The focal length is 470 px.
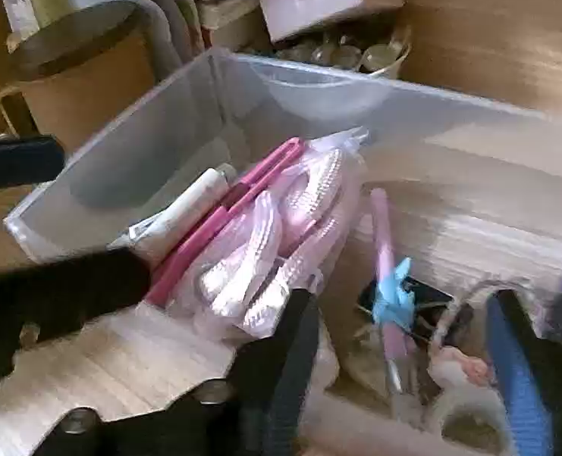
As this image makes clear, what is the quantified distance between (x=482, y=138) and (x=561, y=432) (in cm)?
17.3

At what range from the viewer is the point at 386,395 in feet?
0.571

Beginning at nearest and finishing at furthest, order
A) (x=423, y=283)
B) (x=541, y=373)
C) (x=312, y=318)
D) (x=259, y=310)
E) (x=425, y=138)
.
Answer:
(x=541, y=373) → (x=312, y=318) → (x=259, y=310) → (x=423, y=283) → (x=425, y=138)

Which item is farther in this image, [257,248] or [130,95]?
[130,95]

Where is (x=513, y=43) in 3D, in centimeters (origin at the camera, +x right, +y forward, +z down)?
(15.4, 27.2, -12.7)

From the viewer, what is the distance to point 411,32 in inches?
12.35

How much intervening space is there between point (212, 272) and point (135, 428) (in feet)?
0.371

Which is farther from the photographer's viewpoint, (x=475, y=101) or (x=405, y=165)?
(x=405, y=165)

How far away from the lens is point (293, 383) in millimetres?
93

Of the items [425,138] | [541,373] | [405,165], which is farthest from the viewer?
[405,165]

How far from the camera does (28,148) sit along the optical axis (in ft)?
0.549

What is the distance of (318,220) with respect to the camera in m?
0.211

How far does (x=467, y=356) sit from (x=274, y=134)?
0.181 m

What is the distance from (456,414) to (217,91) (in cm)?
22.5

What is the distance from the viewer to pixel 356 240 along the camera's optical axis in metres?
0.251

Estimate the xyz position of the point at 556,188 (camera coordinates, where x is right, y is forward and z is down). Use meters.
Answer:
(0.134, 0.201, -0.018)

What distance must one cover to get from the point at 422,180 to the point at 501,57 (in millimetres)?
124

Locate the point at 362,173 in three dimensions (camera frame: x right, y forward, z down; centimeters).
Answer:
(4.0, 22.8, -2.7)

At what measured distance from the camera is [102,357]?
9.03 inches

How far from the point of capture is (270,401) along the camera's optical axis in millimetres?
81

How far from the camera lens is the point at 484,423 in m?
0.160

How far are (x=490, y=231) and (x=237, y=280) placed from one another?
140 millimetres

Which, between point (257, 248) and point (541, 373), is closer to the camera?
point (541, 373)
